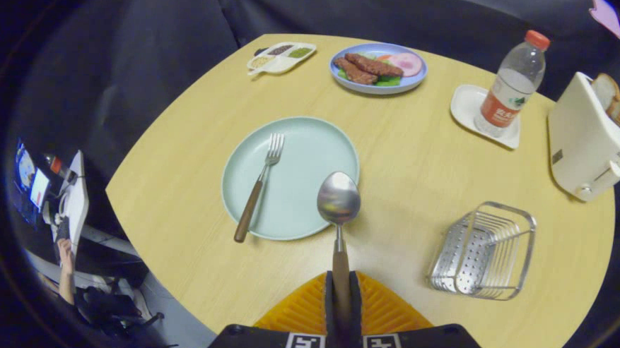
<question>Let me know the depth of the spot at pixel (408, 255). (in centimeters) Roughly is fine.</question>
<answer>23 cm</answer>
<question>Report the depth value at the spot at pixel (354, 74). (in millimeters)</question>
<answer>382 mm</answer>
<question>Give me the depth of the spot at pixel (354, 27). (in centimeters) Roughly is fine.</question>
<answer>56 cm</answer>
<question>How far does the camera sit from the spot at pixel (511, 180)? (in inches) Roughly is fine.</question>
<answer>9 in</answer>
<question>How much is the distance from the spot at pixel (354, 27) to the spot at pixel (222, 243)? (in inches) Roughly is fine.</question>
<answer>29 in</answer>
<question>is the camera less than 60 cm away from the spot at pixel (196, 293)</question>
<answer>yes</answer>
